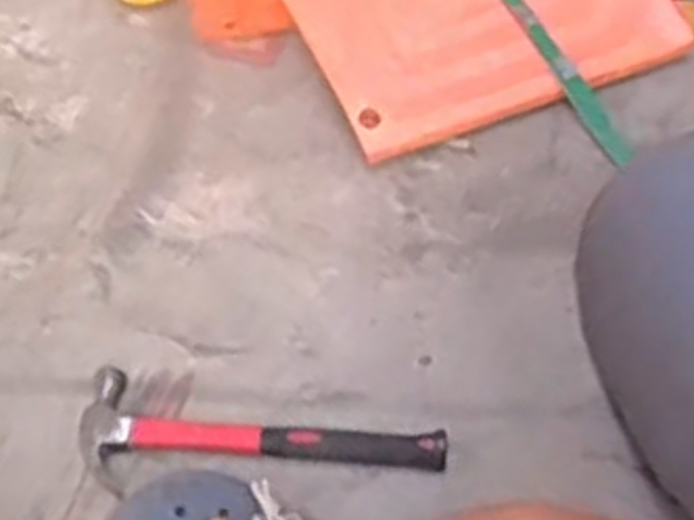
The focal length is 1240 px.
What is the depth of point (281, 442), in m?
0.92
